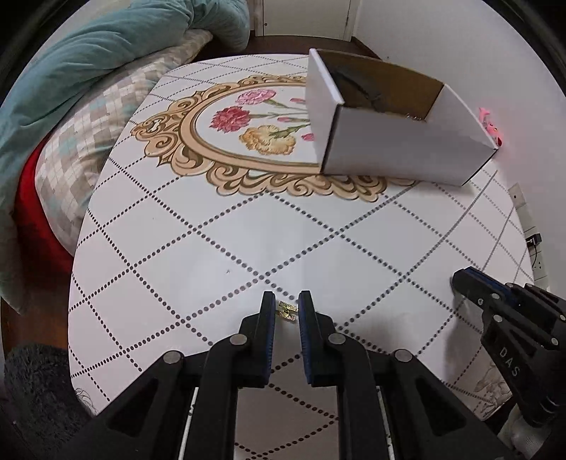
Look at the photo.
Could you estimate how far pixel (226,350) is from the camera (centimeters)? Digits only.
6.7

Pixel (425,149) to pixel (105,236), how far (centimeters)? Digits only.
29.2

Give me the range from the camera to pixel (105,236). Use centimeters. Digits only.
15.0

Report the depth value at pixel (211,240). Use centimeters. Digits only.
15.4

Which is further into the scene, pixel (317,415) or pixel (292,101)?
pixel (292,101)

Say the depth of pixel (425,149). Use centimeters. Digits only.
14.2

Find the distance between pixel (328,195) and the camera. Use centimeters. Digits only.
17.2

